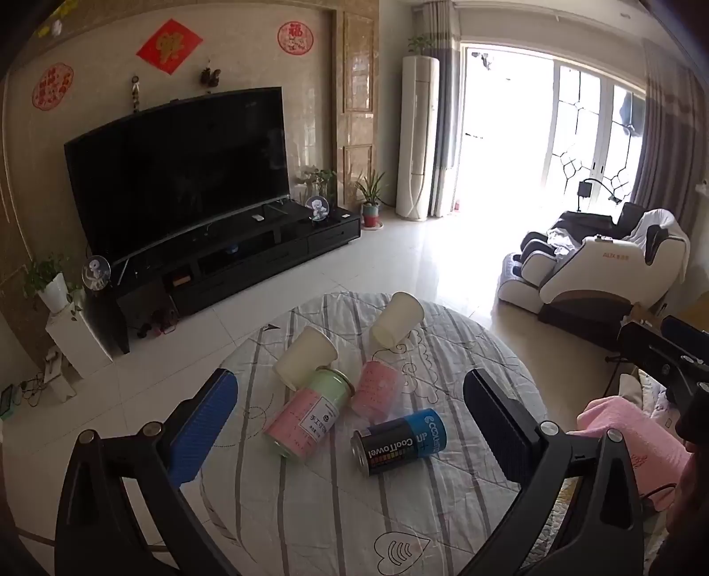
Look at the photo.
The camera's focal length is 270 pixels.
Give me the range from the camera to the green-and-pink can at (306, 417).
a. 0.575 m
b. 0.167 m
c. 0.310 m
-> c. 0.310 m
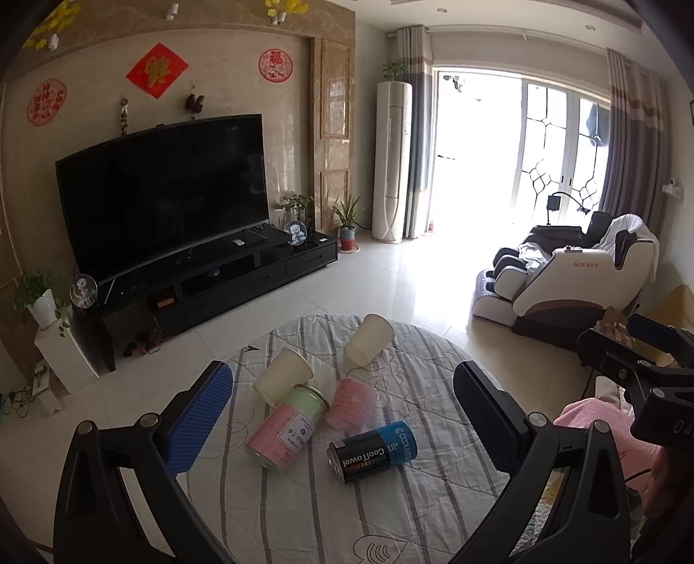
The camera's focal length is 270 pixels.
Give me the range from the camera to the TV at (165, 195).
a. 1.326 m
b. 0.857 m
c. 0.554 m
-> a. 1.326 m
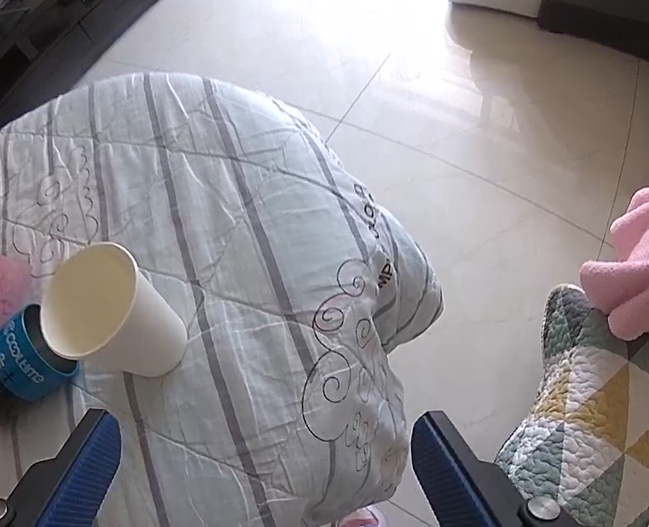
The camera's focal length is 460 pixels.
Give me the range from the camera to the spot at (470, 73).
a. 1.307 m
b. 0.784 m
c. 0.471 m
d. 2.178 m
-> a. 1.307 m
